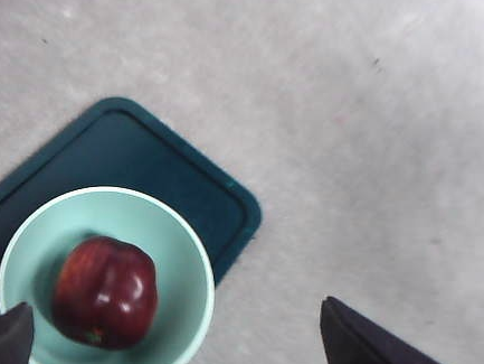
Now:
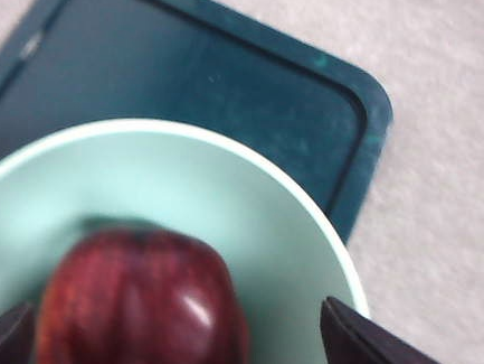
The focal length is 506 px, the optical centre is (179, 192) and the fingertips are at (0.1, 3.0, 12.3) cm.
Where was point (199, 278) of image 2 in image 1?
[141, 267]
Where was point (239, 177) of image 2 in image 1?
[171, 227]
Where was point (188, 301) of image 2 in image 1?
[134, 275]
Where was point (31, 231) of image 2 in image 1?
[62, 231]
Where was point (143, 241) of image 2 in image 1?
[119, 244]
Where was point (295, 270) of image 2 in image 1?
[188, 281]
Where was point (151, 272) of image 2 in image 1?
[121, 258]
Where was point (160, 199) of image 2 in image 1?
[129, 230]
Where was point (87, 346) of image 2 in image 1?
[87, 282]
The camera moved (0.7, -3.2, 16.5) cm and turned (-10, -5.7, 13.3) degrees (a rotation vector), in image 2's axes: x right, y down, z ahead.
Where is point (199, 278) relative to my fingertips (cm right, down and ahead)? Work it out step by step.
In image 1: (141, 267)
Lens distortion: small
Corrected for the turn = (141, 267) rotated by (10, 5.7, -13.3) degrees = (199, 180)
Disparity in y = 180 - 278 = -98 px
Pixels from centre = 180 - 192 = -12 px
Depth = (focal length × move down - pixels from centre × move ahead) / disparity = (506 × (-3.2) - (-12) × 16.5) / (-98) = (-1619.2 - (-198)) / (-98) = -1421.2 / (-98) = 14.5 cm
Right of the camera = (x - centre x) × depth / focal length = (199 - 179) × 14.5 / 506 = 0.6 cm
Down from the camera = (y - centre y) × depth / focal length = (278 - 192) × 14.5 / 506 = 2.5 cm
Offset = (right, down, depth) - fingertips = (0.6, 2.5, 14.5) - (0.1, 3.0, 12.3) = (0.5, -0.5, 2.2) cm
Between the fingers? no
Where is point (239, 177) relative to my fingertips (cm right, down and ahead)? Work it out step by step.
In image 1: (171, 227)
Lens distortion: small
Corrected for the turn = (171, 227) rotated by (10, 5.7, -13.3) degrees = (219, 134)
Disparity in y = 134 - 177 = -43 px
Pixels from centre = 134 - 192 = -58 px
Depth = (focal length × move down - pixels from centre × move ahead) / disparity = (506 × (-3.2) - (-58) × 16.5) / (-43) = (-1619.2 - (-957)) / (-43) = -662.2 / (-43) = 15.4 cm
Right of the camera = (x - centre x) × depth / focal length = (239 - 179) × 15.4 / 506 = 1.8 cm
Down from the camera = (y - centre y) × depth / focal length = (177 - 192) × 15.4 / 506 = -0.5 cm
Offset = (right, down, depth) - fingertips = (1.8, -0.5, 15.4) - (0.1, 3.0, 12.3) = (1.7, -3.5, 3.1) cm
Between the fingers? no
